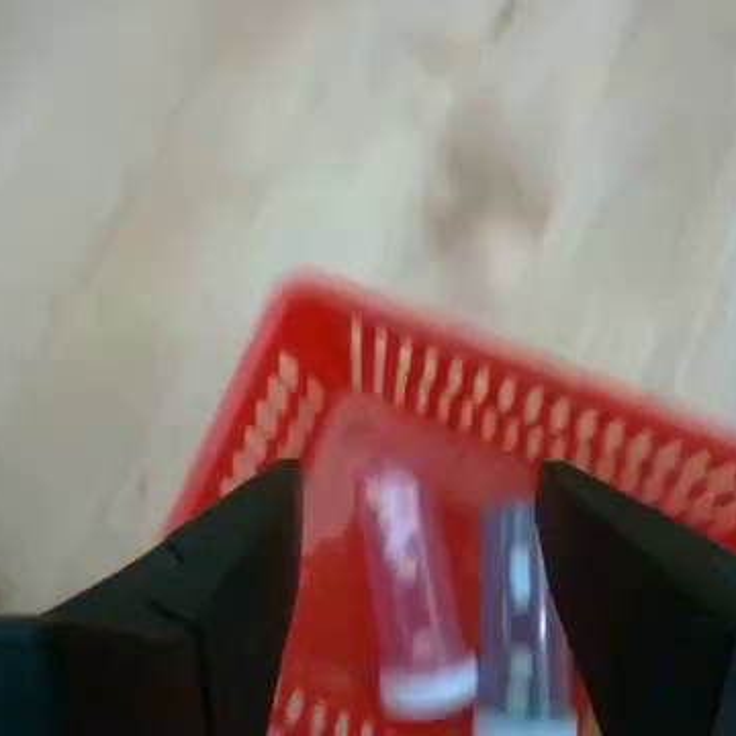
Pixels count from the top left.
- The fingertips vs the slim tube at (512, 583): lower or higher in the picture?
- Higher
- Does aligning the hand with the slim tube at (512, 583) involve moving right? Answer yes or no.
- Yes
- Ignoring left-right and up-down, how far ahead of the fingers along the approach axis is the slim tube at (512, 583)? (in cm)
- 6.4 cm
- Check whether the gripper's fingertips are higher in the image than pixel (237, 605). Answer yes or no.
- Yes
